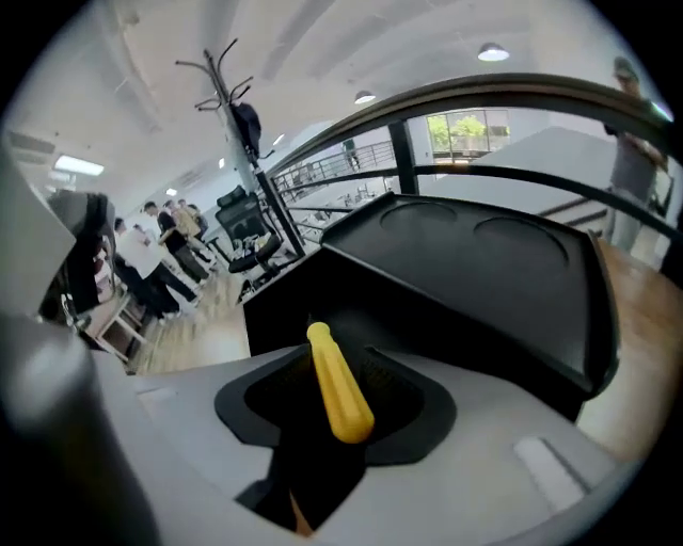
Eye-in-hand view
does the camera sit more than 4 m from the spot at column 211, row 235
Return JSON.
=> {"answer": false}
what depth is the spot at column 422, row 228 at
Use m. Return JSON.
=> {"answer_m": 0.155}
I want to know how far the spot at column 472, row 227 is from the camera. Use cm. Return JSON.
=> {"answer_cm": 12.8}
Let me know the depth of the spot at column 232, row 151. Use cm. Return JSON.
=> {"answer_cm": 56.4}
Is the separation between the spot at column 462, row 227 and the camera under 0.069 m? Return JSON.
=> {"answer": false}
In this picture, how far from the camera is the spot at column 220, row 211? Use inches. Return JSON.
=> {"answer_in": 57.5}
